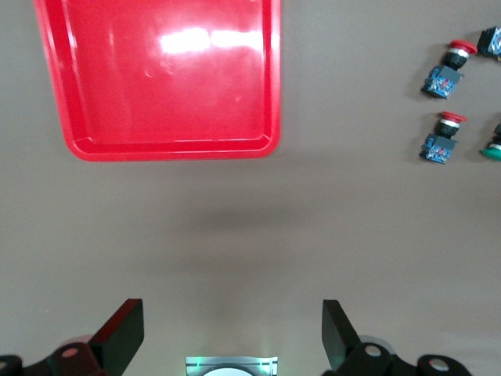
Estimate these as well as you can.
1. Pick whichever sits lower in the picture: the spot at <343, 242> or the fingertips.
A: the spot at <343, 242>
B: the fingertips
B
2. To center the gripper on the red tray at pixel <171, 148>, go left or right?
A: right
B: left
B
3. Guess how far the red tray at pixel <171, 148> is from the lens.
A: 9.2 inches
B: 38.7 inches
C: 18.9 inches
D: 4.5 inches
C
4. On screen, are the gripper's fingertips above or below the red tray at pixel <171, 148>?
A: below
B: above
A
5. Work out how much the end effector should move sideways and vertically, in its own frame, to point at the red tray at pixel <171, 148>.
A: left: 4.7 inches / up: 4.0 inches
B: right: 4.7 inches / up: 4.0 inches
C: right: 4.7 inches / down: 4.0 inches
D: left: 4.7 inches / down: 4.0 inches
A
